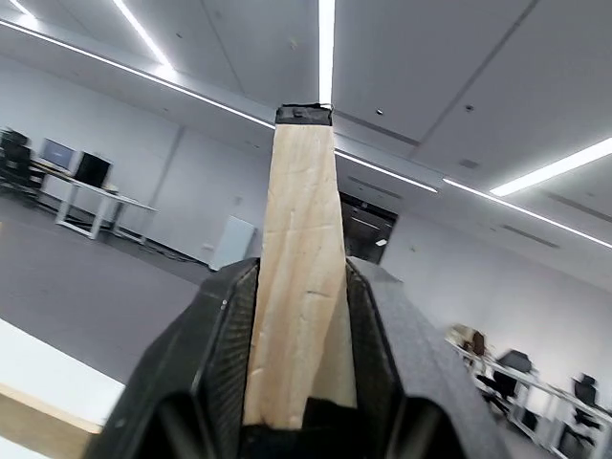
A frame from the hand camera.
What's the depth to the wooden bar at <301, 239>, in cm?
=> Roughly 9.6 cm.
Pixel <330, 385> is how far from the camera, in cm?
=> Roughly 7.6 cm.
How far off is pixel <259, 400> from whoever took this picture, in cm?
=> Roughly 7.5 cm.
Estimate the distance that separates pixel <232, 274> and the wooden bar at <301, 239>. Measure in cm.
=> Roughly 2.7 cm.
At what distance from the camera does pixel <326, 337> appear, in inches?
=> Roughly 3.2 in.
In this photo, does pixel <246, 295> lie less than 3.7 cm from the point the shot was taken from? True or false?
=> False.
